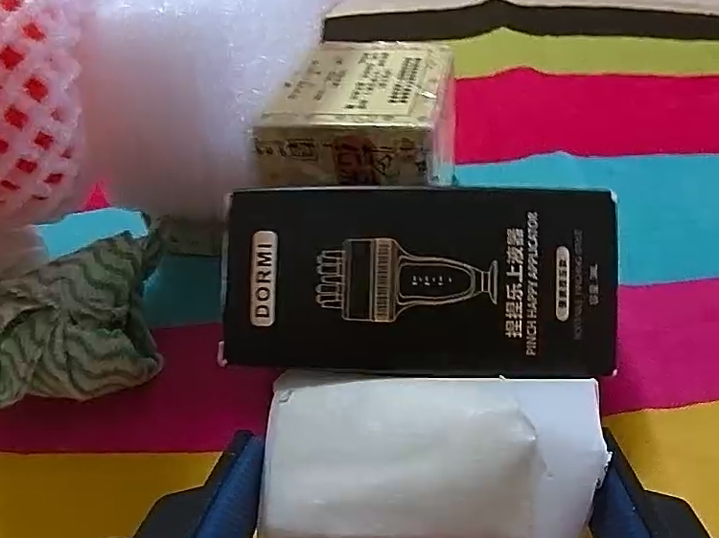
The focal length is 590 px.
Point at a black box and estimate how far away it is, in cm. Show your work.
Location: (346, 279)
Edge pixels: (224, 277), (615, 284)
Size in pixels = √((615 − 224)² + (284 − 277)²) = 391 px
Physical size ≈ 8.3 cm
Distance = focal length × physical size / size in pixels = 590 × 8.3 / 391 = 12.5 cm
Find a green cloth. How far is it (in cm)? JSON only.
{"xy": [58, 330], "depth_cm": 13.0}
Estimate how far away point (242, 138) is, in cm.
14.5
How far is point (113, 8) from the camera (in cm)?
11.7
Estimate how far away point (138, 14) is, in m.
0.117
